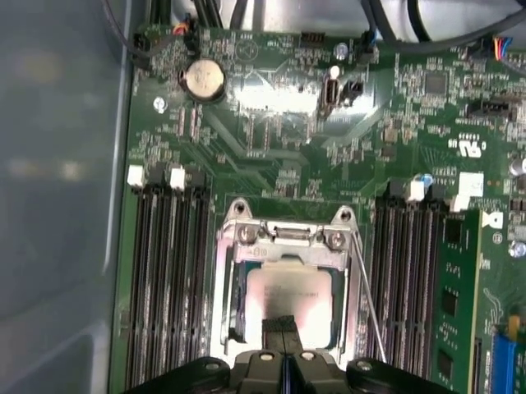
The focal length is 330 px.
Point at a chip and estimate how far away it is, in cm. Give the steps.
Location: (436, 85)
Edges: (425, 84), (446, 84)
Size in pixels = 446 − 425 = 21 px
Actual size ≈ 1.1 cm
Distance = focal length × actual size / size in pixels = 330 × 1.1 / 21 = 17.3 cm
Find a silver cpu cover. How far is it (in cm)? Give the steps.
Location: (297, 260)
Edges: (215, 280), (359, 289)
Size in pixels = √((359 − 215)² + (289 − 280)²) = 144 px
Actual size ≈ 7.5 cm
Distance = focal length × actual size / size in pixels = 330 × 7.5 / 144 = 17.2 cm
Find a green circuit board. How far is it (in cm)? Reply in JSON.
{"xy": [264, 145], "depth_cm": 17.3}
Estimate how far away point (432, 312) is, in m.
0.166
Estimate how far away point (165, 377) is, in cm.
9.2
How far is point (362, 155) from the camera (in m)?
0.173
